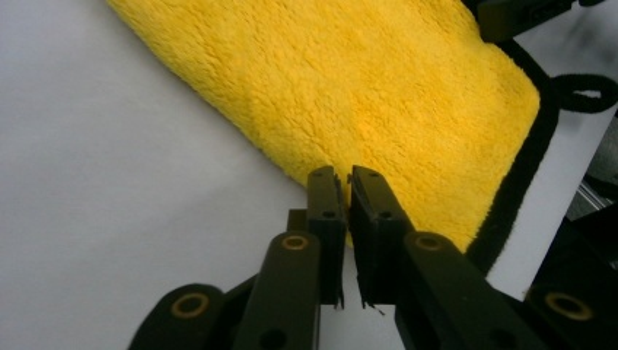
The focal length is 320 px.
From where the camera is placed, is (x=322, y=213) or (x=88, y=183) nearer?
(x=322, y=213)

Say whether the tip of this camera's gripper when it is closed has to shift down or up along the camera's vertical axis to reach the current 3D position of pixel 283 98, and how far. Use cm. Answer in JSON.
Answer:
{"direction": "up", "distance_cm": 3.9}

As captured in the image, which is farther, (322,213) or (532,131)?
(532,131)

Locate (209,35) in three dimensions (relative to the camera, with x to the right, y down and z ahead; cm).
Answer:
(-4.2, -5.8, 13.1)

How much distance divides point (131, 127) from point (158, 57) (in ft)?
0.11

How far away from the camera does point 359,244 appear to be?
0.09 m

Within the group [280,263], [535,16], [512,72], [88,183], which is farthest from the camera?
[512,72]

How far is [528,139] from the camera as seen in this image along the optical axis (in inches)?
6.76

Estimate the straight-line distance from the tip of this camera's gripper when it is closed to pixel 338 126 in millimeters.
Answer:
28

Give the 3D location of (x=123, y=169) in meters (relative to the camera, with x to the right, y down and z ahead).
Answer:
(-0.068, -0.002, 0.115)

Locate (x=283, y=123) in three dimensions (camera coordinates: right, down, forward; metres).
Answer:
(-0.010, -0.019, 0.118)

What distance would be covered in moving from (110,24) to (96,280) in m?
0.10

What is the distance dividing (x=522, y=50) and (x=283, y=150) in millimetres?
175

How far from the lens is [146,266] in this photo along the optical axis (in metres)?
0.11

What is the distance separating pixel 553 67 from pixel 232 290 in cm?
24.4

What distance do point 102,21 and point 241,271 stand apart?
0.394 ft

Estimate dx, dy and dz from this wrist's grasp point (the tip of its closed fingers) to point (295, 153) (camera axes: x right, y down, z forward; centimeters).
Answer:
(-1.5, -1.5, 0.1)

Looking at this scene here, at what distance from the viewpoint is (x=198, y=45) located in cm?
12.8

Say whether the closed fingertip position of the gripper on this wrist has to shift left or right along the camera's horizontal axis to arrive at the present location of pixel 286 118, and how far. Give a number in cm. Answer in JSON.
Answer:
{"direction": "left", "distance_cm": 1.8}

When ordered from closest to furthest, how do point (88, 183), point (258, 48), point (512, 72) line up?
point (88, 183) → point (258, 48) → point (512, 72)

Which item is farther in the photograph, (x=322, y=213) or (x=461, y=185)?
(x=461, y=185)

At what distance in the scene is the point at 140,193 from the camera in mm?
113

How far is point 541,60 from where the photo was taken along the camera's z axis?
0.674ft

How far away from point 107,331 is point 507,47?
24.2cm

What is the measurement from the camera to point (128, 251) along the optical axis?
0.11 metres

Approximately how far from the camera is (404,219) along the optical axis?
76mm

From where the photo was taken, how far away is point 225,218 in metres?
0.12
